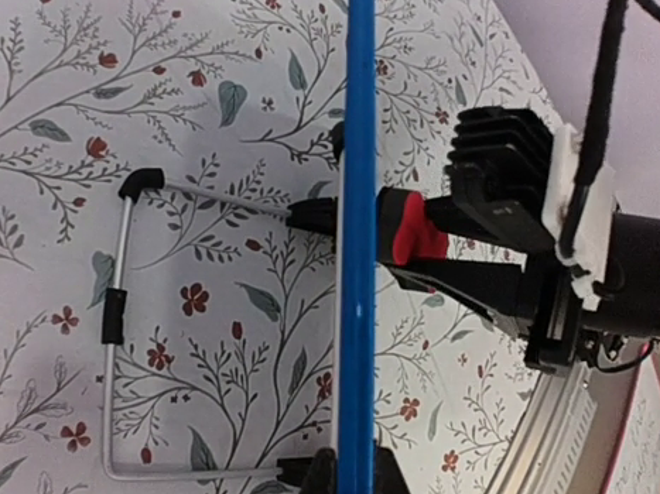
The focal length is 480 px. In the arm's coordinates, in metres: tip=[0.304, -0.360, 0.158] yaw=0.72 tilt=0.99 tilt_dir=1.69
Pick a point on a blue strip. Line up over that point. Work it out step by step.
Blue strip: at (361, 229)
Where the gripper would land: (145, 405)
Error right in the picture: about -0.018 m (measured parallel to the ground, though from here the point appears right of the landing spot)
Error up in the picture: about 0.044 m
Picture right, in the arm's axes = (cos(yaw), sin(yaw)) = (cos(0.72), sin(0.72)) = (0.752, 0.659)
Picture up, in the arm's axes = (-sin(yaw), cos(yaw)) = (-0.659, 0.752)
Move = error right * picture right + error up * picture up = -0.018 * (0.752, 0.659) + 0.044 * (-0.659, 0.752) = (-0.043, 0.021) m
Target = tip + move = (0.304, -0.360) + (-0.043, 0.021) = (0.261, -0.339) m
Length of the move = sqrt((-0.043)^2 + 0.021^2) = 0.048 m
Lined up already (within 0.02 m)? 0.048 >= 0.02, so no
